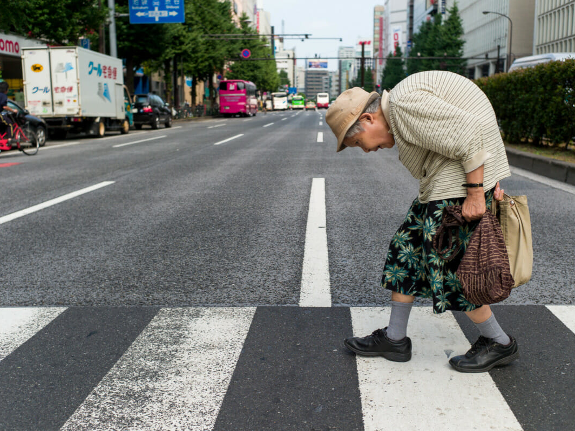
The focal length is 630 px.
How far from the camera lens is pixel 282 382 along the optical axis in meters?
2.67

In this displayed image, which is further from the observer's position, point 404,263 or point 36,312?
point 36,312

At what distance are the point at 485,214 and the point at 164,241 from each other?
3488mm

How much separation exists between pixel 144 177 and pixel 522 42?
66.0 metres

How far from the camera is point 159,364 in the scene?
9.43 feet

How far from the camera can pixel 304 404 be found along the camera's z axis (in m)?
2.47

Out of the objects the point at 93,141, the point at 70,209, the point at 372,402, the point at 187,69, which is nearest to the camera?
the point at 372,402

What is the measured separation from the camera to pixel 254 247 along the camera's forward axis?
5244mm

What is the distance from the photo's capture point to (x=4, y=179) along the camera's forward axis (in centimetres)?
1013

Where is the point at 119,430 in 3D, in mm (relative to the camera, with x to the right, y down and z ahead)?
(-613, 784, 2287)

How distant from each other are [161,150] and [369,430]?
13.9 meters

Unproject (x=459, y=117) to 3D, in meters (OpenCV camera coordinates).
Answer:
(0.66, -0.37, 2.39)

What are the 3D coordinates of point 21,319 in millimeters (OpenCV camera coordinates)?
(-1480, 580, 3506)

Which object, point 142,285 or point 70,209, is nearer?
point 142,285

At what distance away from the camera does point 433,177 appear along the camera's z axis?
2637mm

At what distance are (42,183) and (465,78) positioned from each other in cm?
822

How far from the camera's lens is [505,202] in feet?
8.59

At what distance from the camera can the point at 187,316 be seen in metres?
3.53

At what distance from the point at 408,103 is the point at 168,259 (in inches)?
114

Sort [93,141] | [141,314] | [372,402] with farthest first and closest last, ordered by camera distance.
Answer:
[93,141]
[141,314]
[372,402]

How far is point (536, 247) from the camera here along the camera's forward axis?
5131 mm

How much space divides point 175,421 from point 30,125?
1667 cm

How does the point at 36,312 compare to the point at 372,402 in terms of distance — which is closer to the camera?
the point at 372,402
